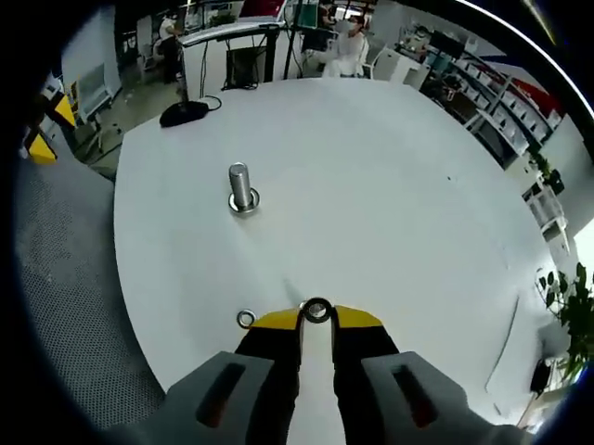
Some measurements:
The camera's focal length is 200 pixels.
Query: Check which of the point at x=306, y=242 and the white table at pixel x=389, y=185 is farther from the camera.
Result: white table at pixel x=389, y=185
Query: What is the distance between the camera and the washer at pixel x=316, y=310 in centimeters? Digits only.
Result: 12.6
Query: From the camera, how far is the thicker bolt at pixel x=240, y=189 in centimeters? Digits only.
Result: 18.8
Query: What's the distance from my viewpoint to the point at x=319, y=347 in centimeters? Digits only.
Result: 16.5
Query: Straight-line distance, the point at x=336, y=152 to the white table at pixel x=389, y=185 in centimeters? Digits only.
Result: 10.2
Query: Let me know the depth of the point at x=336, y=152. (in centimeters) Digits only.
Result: 30.9
